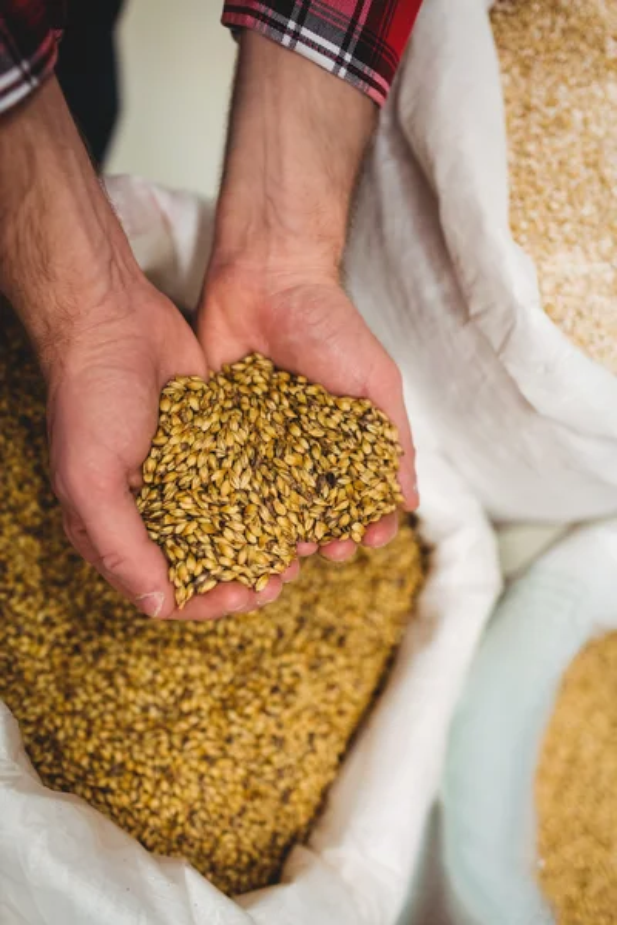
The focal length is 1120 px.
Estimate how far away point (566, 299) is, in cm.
54.1
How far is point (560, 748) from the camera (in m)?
0.61
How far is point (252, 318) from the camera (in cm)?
53.0
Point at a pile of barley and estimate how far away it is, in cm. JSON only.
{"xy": [261, 472], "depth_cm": 48.6}
